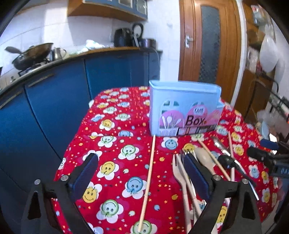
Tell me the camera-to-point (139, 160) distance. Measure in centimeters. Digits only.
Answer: 19.5
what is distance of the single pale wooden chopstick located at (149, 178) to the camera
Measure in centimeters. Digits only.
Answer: 16.1
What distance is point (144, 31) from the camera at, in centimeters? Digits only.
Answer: 126.8
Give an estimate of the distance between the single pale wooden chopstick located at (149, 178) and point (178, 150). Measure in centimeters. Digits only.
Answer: 8.6
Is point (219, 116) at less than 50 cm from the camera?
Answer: yes
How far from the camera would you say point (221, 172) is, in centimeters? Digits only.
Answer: 15.5
